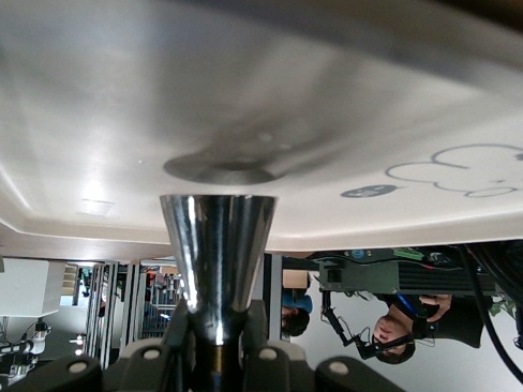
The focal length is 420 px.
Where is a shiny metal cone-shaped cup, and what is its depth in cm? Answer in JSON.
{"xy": [217, 231], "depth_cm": 12.4}
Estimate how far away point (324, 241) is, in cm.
32.3
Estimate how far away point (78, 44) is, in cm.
6.4
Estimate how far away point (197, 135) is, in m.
0.11
